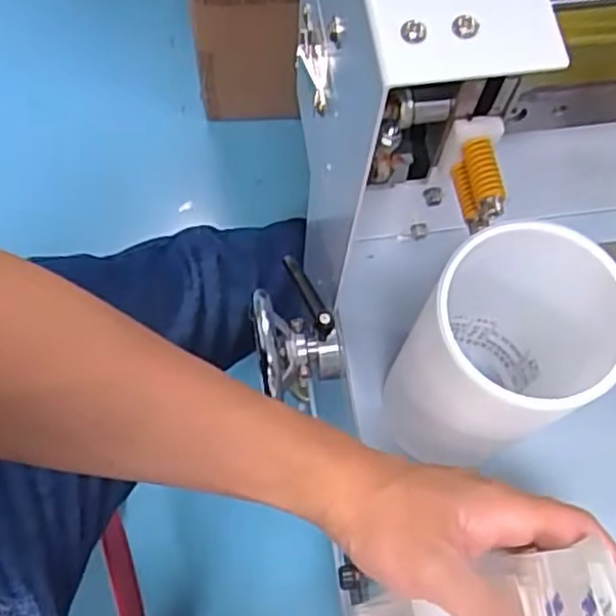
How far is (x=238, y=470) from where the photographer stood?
0.336 meters

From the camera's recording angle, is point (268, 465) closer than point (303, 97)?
Yes

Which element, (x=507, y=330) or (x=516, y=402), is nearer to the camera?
(x=516, y=402)

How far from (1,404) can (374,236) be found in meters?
0.290

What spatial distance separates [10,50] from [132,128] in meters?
0.307

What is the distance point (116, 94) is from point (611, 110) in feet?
3.626

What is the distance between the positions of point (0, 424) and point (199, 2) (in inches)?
31.35

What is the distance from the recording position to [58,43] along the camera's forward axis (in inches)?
54.23

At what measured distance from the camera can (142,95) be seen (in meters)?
1.287

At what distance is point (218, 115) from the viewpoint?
47.56 inches

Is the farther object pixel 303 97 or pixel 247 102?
pixel 247 102

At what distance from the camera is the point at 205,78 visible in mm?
1113

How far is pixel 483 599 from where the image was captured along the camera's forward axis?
31.5 cm

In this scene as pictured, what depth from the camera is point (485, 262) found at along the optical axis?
1.199ft

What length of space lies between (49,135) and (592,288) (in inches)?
51.02

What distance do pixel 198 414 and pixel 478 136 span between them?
180mm

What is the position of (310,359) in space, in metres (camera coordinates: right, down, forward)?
(0.002, 0.037, 0.539)

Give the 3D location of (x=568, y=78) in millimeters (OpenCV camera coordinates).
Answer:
(112, -98, 321)

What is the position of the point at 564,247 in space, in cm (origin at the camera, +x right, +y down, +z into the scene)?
(11.5, -2.7, 33.4)

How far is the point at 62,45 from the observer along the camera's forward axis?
54.29 inches

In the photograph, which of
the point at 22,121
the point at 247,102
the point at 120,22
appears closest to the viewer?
the point at 247,102

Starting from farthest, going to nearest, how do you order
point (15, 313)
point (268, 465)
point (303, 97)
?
point (303, 97) → point (268, 465) → point (15, 313)

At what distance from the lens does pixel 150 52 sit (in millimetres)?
1244
